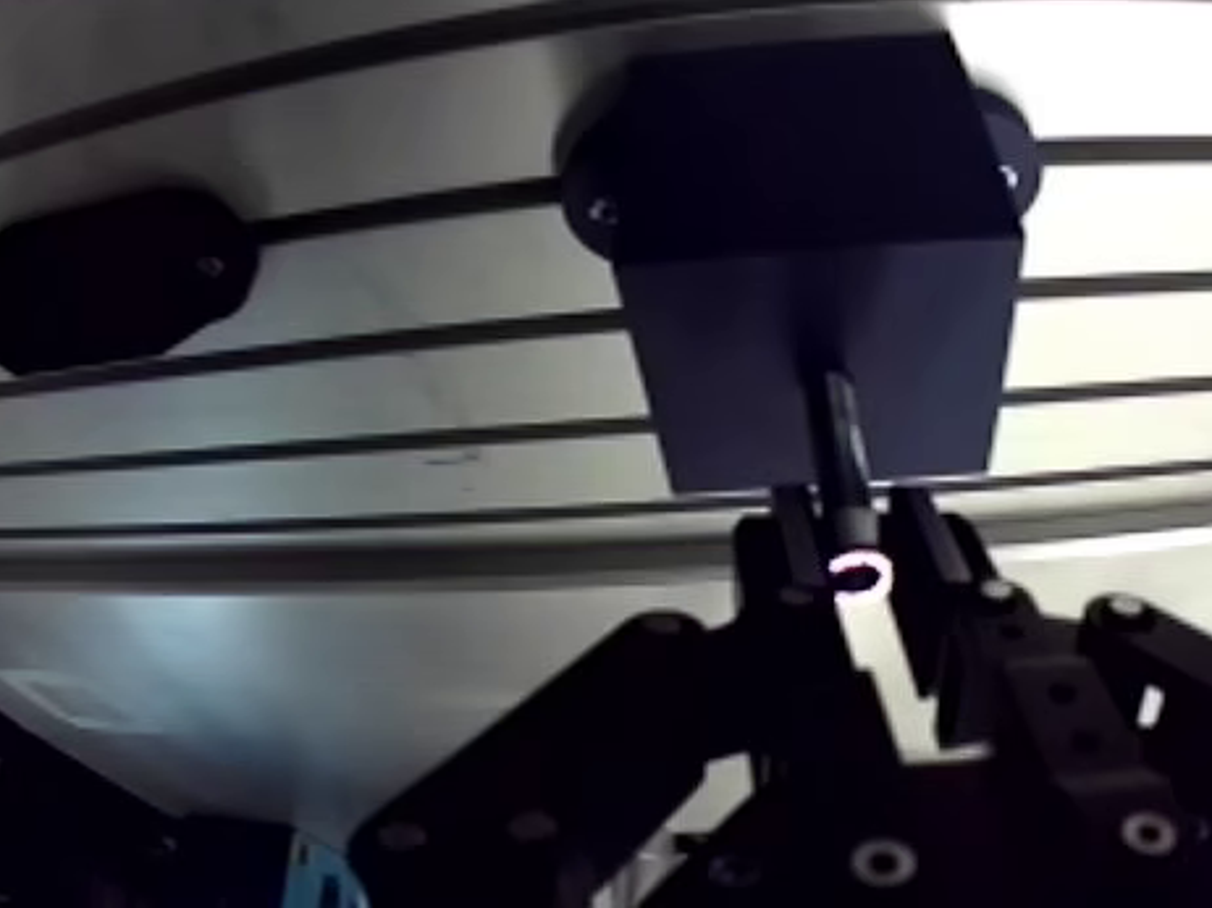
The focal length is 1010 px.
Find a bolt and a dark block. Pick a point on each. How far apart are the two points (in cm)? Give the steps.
Bolt: pixel (1145, 830), depth ≈ 8.0 cm
Dark block: pixel (790, 158), depth ≈ 18.9 cm
Difference across the image ≈ 9.1 cm
Depth difference = 18.9 - 8.0 = 10.9 cm
Straight-line distance = sqrt(difference across the image^2 + depth difference^2) = sqrt(9.1^2 + 10.9^2) = 14.2 cm
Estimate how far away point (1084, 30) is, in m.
0.206
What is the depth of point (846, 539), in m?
0.166
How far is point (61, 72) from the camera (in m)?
0.214
